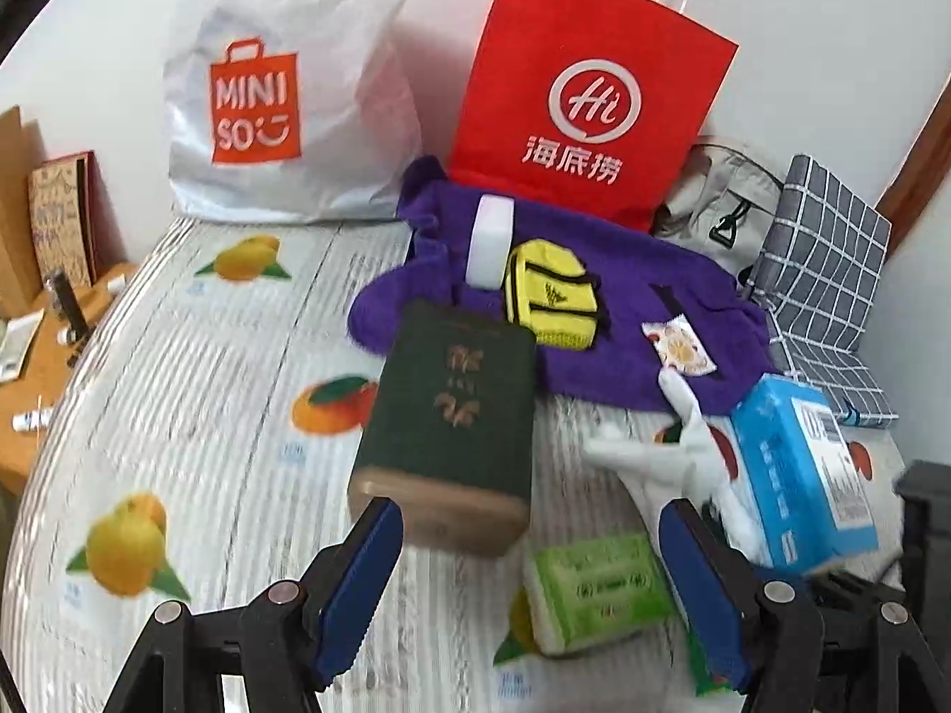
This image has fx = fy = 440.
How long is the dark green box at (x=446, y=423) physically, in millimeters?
129
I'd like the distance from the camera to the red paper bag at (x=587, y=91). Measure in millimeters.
320
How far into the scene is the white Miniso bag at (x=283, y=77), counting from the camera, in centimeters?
20.3
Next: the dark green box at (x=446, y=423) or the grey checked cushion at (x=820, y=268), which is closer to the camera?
dark green box
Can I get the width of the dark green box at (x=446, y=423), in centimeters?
7.6
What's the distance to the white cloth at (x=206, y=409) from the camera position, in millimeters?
213
